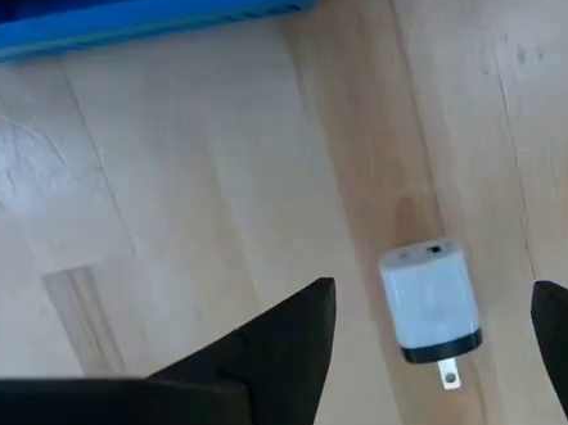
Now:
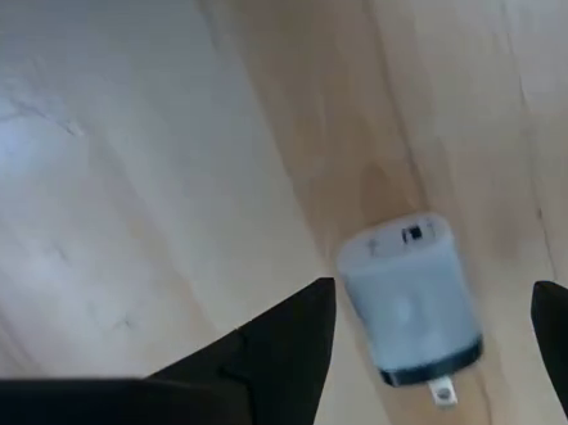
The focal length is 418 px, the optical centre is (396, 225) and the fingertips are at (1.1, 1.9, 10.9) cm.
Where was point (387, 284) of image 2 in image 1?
[412, 282]
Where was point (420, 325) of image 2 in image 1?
[435, 315]
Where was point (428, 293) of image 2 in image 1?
[442, 291]
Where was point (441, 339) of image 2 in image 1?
[450, 327]
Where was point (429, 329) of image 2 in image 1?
[441, 318]
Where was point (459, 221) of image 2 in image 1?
[468, 243]
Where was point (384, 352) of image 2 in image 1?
[407, 332]
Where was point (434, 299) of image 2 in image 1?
[448, 294]
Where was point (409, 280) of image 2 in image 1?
[429, 280]
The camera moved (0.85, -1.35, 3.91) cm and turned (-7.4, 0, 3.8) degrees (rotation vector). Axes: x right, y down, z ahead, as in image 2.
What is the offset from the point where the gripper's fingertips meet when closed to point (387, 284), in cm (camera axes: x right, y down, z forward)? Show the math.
In image 1: (412, 282)
Lens distortion: small
Without the rotation = (412, 282) rotated by (7.4, 0, -3.8) degrees = (414, 227)
Shift in y = 227 - 284 = -57 px
Pixels from centre = 227 - 225 = 2 px
Depth = (focal length * move down - pixels from centre * move ahead) / shift = (418 * (-1.35) - 2 * 3.91) / (-57) = (-564.3 - 7.82) / (-57) = -572.12 / (-57) = 10.0 cm
Right of the camera = (x - centre x) * depth / focal length = (387 - 396) * 10.0 / 418 = -0.2 cm
Down from the camera = (y - centre y) * depth / focal length = (284 - 225) * 10.0 / 418 = 1.4 cm
Offset = (right, down, depth) - fingertips = (-0.2, 1.4, 10.0) - (1.1, 1.9, 10.9) = (-1.3, -0.5, -0.9) cm
If I closed now, would that point be between the fingertips? yes
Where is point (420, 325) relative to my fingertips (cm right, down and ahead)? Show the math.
In image 1: (435, 315)
Lens distortion: small
Without the rotation = (435, 315) rotated by (7.4, 0, -3.8) degrees = (438, 257)
Shift in y = 257 - 325 = -68 px
Pixels from centre = 257 - 225 = 32 px
Depth = (focal length * move down - pixels from centre * move ahead) / shift = (418 * (-1.35) - 32 * 3.91) / (-68) = (-564.3 - 125.12) / (-68) = -689.42 / (-68) = 10.1 cm
Right of the camera = (x - centre x) * depth / focal length = (420 - 396) * 10.1 / 418 = 0.6 cm
Down from the camera = (y - centre y) * depth / focal length = (325 - 225) * 10.1 / 418 = 2.4 cm
Offset = (right, down, depth) - fingertips = (0.6, 2.4, 10.1) - (1.1, 1.9, 10.9) = (-0.5, 0.5, -0.8) cm
If I closed now, would that point be between the fingertips? yes
